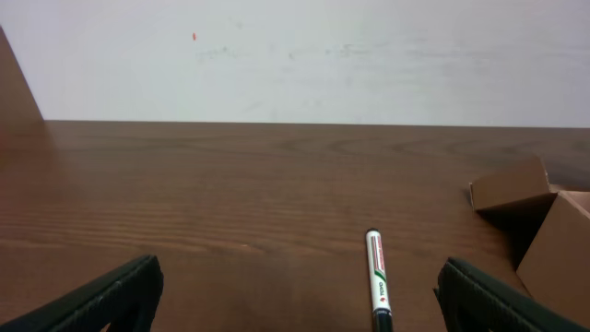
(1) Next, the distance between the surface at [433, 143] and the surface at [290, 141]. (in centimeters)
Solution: The distance is about 26.1cm.
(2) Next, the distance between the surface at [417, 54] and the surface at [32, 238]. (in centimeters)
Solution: The distance is about 61.6cm.
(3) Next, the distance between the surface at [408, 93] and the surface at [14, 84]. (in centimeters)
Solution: The distance is about 76.5cm.
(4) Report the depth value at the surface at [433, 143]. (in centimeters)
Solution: Its depth is about 54.4cm.
